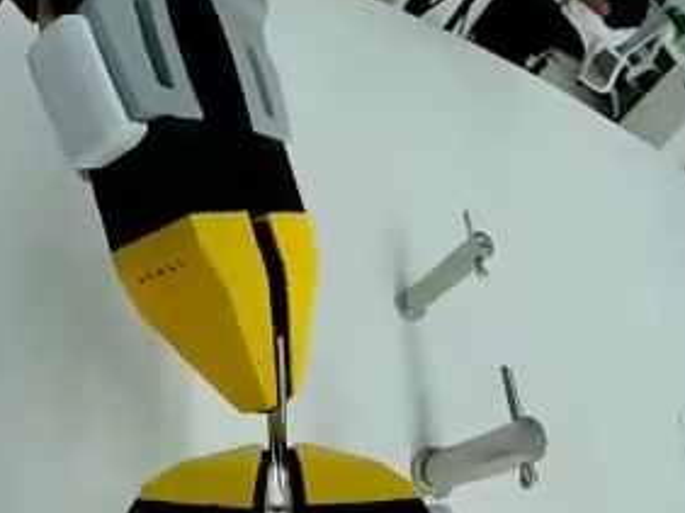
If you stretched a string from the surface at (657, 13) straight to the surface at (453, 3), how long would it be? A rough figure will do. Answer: ~119 cm
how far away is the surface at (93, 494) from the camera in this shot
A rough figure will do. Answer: ~15 cm
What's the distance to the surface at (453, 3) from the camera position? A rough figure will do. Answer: ~176 cm
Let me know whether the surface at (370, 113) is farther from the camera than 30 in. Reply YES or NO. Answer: NO
